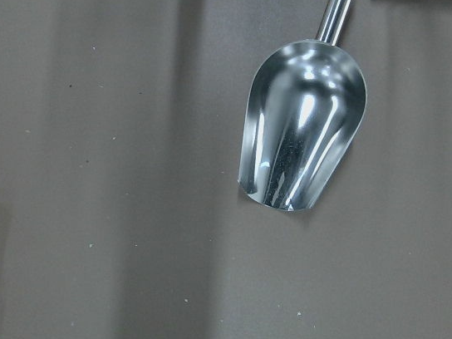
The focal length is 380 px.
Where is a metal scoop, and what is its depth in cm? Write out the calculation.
Position in the image: (301, 140)
Edge pixels: (258, 70), (365, 96)
Apparent span = √((365 − 258)² + (96 − 70)²) = 110 px
Actual span ≈ 9.1 cm
Depth = focal length × actual span ÷ apparent span = 380 × 9.1 ÷ 110 = 31.4 cm
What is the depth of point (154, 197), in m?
0.36
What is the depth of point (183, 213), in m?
0.36
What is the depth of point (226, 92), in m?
0.37
